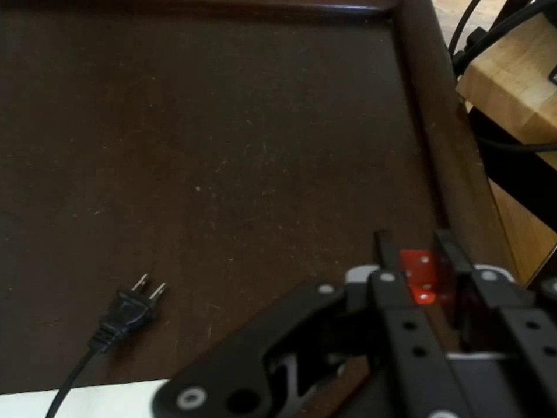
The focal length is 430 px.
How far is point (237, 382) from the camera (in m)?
0.09
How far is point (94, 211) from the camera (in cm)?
29.0
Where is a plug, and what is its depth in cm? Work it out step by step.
Position in the image: (130, 313)
Opposite edges: (109, 305), (142, 325)
Apparent size = √((142 − 109)² + (325 − 305)²) = 39 px
Physical size ≈ 2.3 cm
Distance from the camera = focal length × physical size / apparent size = 430 × 2.3 / 39 = 25.4 cm
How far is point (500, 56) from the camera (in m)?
0.32
